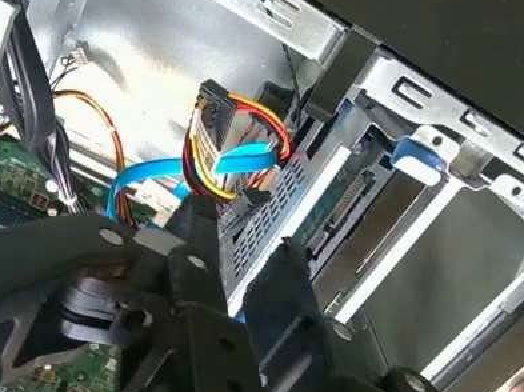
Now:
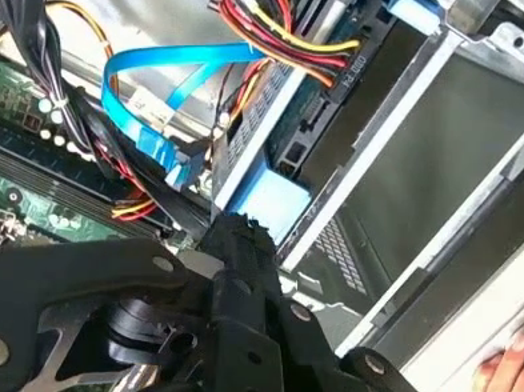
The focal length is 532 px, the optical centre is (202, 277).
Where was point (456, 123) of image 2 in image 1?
[456, 222]
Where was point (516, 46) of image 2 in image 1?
[514, 194]
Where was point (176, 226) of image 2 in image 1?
hidden
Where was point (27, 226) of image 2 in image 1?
hidden
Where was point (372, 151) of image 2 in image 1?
[375, 279]
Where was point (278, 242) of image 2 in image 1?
hidden
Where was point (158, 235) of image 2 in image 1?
hidden
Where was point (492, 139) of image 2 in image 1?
[491, 251]
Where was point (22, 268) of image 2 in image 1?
on the gripper
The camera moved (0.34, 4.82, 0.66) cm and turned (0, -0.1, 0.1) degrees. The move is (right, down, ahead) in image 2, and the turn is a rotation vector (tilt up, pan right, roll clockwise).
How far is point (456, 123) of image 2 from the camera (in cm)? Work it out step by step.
Match in image 1: (456, 222)
Lens distortion: small
With the camera's turn undone = (456, 222) rotated by (0, 0.1, -0.1) degrees = (457, 222)
Disparity in y = 222 - 123 = 99 px
Pixels from centre = 222 - 277 = -55 px
Depth = (focal length × move down - pixels from centre × move ahead) / disparity = (532 × 4.82 - (-55) × 0.66) / 99 = (2564.24 - (-36.3)) / 99 = 2600.54 / 99 = 26.3 cm
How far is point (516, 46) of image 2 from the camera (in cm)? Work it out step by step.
Match in image 1: (514, 194)
Lens distortion: small
With the camera's turn undone = (514, 194) rotated by (0, 0.1, -0.1) degrees = (515, 193)
Disparity in y = 193 - 46 = 147 px
Pixels from centre = 193 - 277 = -84 px
Depth = (focal length × move down - pixels from centre × move ahead) / disparity = (532 × 4.82 - (-84) × 0.66) / 147 = (2564.24 - (-55.44)) / 147 = 2619.68 / 147 = 17.8 cm
